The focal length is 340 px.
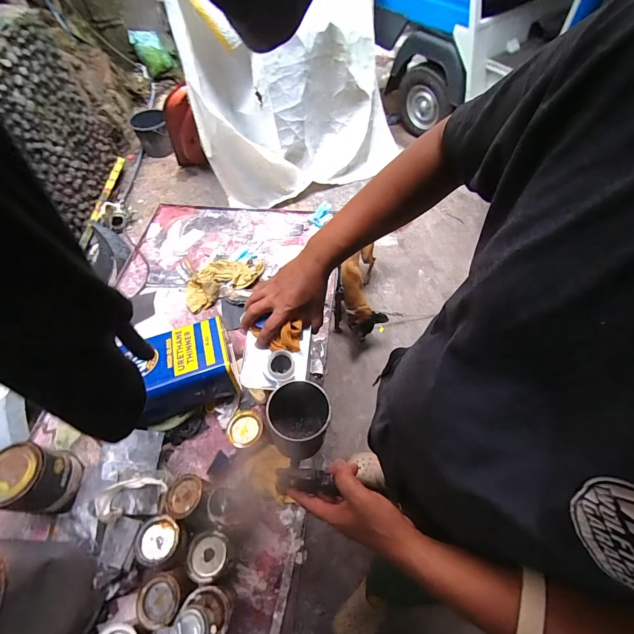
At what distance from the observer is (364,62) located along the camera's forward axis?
6.655 feet

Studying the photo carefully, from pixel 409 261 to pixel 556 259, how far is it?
67.68 inches

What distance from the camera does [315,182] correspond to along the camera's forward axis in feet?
7.235

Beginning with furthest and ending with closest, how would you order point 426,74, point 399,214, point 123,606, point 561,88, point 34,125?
point 426,74 > point 34,125 > point 123,606 > point 399,214 > point 561,88

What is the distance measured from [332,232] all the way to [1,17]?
2.421 meters

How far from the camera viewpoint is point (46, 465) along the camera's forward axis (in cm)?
60.2

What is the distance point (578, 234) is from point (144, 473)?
0.732 metres

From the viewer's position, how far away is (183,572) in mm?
559

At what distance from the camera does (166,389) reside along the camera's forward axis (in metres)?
0.677

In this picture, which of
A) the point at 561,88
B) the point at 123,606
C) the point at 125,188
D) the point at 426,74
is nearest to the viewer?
the point at 561,88

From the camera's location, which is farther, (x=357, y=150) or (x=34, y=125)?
(x=357, y=150)

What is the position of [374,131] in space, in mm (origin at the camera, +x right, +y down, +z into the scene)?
(400, -1281, 2369)

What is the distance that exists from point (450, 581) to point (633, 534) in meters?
0.206

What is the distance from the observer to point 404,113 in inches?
97.43

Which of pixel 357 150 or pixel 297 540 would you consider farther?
pixel 357 150

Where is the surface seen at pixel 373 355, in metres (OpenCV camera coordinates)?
(0.261, 0.180, 1.581)

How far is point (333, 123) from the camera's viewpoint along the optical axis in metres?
2.152

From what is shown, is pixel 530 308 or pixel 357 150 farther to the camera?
pixel 357 150

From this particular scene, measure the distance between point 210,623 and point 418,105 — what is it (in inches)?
109.62

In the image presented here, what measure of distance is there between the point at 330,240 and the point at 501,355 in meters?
0.298

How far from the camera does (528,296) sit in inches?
10.16

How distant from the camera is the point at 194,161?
2452 millimetres

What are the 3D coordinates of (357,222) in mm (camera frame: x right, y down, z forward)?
(58, -135, 490)
